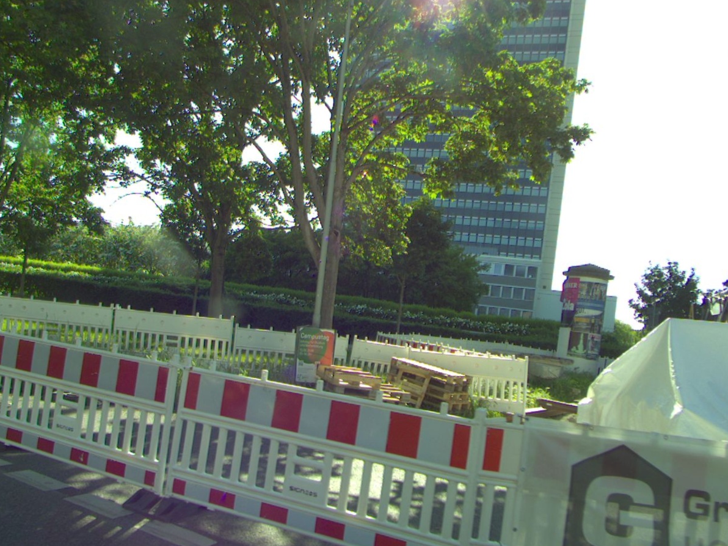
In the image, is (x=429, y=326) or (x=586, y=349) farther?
(x=429, y=326)

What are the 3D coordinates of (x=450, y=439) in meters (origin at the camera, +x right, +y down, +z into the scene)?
(1.32, 2.49, 9.43)

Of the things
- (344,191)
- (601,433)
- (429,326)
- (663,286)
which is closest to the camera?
(601,433)

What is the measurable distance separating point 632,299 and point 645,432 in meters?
35.5

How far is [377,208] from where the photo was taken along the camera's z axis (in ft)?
61.3

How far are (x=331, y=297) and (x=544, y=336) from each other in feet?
67.1

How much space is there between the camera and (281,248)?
47.5 meters

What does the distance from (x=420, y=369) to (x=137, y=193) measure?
565 inches

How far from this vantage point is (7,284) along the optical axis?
1356 inches

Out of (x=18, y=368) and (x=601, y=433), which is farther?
(x=601, y=433)

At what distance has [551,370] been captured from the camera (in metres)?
17.8

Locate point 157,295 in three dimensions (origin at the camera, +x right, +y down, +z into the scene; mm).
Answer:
(-11715, 1218, 33087)

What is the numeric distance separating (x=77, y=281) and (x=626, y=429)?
31229mm

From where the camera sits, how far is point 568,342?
21.8m

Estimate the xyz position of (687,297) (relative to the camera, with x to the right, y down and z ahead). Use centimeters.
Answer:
(2083, 162, 4181)

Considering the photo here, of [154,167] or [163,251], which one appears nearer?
[154,167]

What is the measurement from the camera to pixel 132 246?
5243cm

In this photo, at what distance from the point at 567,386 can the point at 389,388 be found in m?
8.96

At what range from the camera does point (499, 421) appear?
11013 millimetres

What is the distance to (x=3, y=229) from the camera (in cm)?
2628

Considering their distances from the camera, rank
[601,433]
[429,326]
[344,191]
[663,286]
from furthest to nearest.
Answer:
[663,286]
[429,326]
[344,191]
[601,433]

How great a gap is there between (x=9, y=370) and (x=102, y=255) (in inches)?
2047

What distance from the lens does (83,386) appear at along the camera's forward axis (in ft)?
14.8
